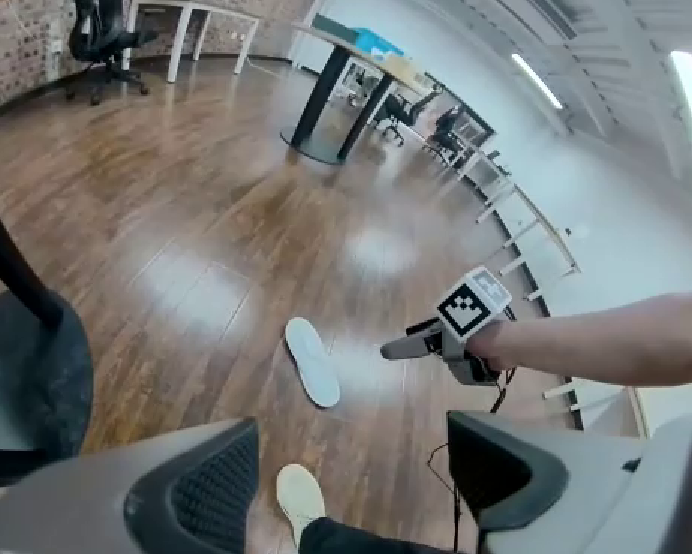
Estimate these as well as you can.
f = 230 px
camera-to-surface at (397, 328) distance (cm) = 103
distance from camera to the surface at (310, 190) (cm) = 134
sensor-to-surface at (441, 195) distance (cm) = 298
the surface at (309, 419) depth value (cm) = 60
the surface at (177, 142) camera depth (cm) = 102
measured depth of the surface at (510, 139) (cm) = 468
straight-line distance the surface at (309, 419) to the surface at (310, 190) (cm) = 122
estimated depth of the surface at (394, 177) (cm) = 234
